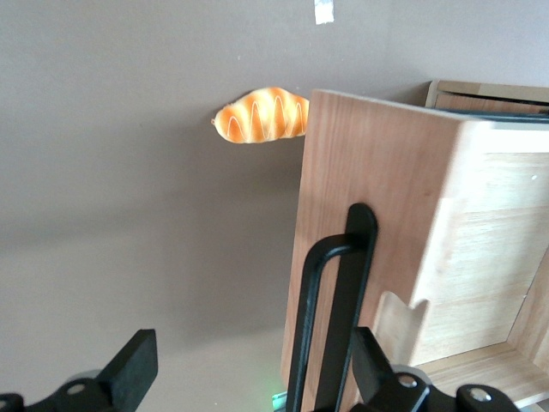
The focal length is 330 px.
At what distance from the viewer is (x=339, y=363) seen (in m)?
0.225

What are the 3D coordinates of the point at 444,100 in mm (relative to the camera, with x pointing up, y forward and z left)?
(155, 465, -235)

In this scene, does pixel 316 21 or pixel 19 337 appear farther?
pixel 19 337

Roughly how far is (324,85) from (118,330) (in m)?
0.444

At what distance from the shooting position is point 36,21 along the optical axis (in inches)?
12.36

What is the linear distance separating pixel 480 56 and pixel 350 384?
0.508m

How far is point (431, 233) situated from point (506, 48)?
52.0 cm

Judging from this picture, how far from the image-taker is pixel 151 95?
370 millimetres

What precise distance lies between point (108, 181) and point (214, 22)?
21.7 centimetres

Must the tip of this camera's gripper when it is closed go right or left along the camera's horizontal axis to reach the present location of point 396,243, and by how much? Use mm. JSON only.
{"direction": "right", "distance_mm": 73}

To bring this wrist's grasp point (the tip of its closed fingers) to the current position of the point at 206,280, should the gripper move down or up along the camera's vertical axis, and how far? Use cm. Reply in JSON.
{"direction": "down", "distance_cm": 4.9}

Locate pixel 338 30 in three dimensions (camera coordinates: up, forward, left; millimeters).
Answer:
(224, 410, -76)

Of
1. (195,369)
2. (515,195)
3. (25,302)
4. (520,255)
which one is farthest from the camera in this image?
(195,369)

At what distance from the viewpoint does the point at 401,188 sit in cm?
16.4

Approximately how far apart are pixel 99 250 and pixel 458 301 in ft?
1.397

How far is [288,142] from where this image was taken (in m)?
0.446

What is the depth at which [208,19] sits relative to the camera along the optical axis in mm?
359

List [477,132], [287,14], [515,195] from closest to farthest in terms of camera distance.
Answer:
1. [477,132]
2. [515,195]
3. [287,14]

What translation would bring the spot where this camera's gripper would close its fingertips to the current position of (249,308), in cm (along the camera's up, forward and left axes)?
(-10.4, 37.0, 3.3)

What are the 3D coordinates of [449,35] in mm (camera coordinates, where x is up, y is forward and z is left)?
(246, 463, -241)

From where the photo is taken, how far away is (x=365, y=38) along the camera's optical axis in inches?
16.73

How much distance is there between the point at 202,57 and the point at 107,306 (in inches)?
13.71

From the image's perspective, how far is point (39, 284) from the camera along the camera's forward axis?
0.411 metres

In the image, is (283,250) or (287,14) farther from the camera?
(283,250)

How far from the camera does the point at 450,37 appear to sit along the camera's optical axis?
18.29 inches

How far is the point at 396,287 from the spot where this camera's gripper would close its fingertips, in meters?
0.076

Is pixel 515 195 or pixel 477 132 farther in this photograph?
pixel 515 195
